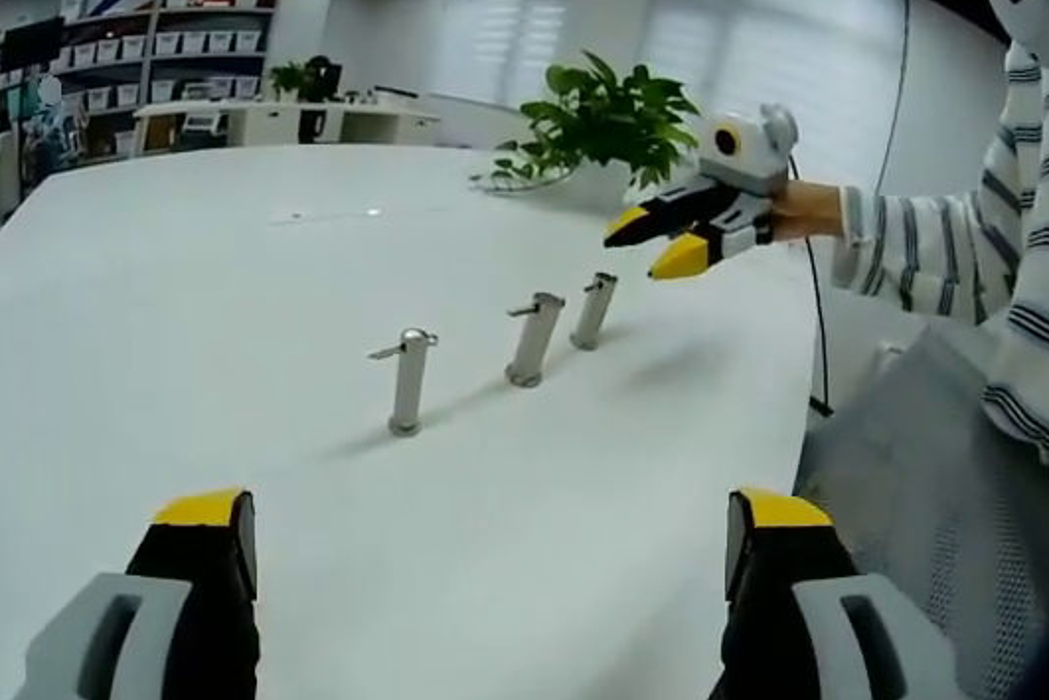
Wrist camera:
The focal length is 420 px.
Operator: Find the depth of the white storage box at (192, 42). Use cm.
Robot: 291.8
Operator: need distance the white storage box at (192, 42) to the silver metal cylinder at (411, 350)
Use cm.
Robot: 506.3
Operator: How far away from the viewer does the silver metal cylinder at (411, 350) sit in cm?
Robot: 19.9
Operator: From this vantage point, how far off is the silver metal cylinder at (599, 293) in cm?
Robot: 33.0
